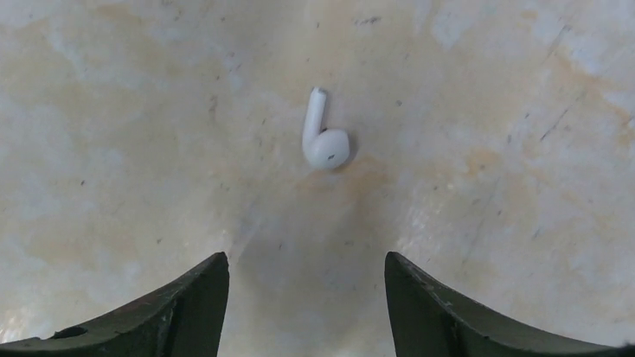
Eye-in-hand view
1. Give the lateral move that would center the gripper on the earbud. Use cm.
0.8 cm right.
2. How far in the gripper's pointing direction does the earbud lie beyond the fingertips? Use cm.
About 3.9 cm.
